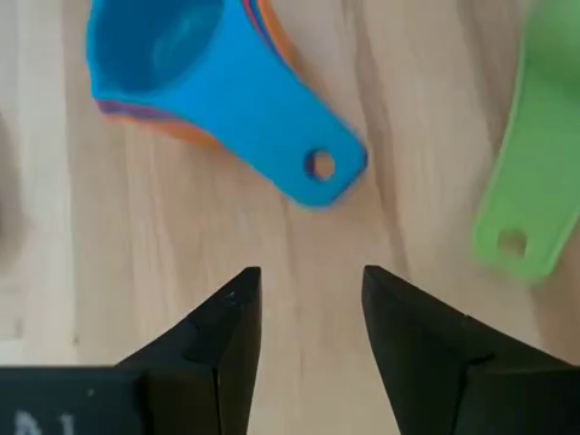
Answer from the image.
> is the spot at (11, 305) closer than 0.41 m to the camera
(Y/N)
Y
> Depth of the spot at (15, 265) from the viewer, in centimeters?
About 25.6 cm.
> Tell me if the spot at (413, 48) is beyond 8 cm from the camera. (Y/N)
Y
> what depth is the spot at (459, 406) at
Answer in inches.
It's 2.4 in away.
